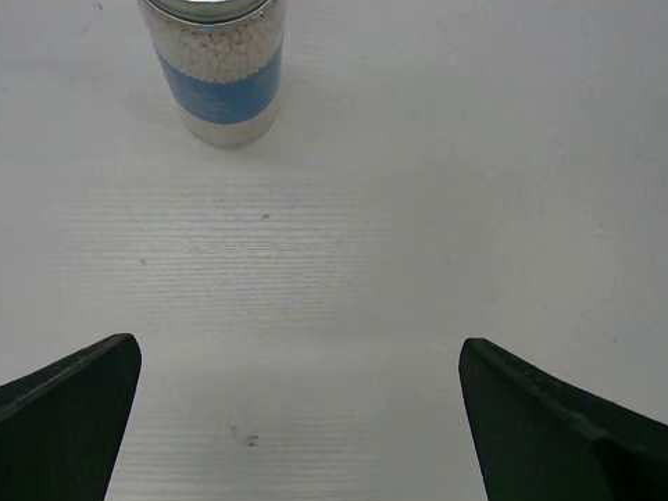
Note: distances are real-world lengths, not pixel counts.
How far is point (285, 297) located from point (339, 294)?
32mm

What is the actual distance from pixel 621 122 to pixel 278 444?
296mm

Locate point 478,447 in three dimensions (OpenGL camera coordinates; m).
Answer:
(0.036, -0.049, -0.132)

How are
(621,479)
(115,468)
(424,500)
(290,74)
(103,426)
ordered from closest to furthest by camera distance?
1. (621,479)
2. (103,426)
3. (115,468)
4. (424,500)
5. (290,74)

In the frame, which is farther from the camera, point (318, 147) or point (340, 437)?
point (318, 147)

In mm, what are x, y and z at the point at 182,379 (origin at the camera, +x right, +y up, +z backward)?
(-85, -73, -299)

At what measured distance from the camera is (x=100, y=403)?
12.1 centimetres

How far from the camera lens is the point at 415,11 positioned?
1.142ft

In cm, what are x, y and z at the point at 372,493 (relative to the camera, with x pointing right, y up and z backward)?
(2.2, -14.0, -30.4)

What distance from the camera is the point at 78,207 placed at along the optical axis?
0.995 feet

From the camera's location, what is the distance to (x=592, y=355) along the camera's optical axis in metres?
0.33

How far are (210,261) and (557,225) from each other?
0.701 feet

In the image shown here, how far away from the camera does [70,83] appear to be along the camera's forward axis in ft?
1.02

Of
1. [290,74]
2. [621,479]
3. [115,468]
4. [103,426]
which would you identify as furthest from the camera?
[290,74]

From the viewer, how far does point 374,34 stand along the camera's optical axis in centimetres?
34.2

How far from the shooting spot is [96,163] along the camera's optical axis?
0.31m

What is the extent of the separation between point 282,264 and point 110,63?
15.4 cm

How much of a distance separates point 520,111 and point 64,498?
329 millimetres

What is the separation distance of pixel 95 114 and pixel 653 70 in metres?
0.35

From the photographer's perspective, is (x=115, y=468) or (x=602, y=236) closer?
(x=115, y=468)

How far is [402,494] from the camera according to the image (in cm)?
30.7

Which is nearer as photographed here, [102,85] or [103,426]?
[103,426]

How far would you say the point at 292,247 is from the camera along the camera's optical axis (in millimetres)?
317
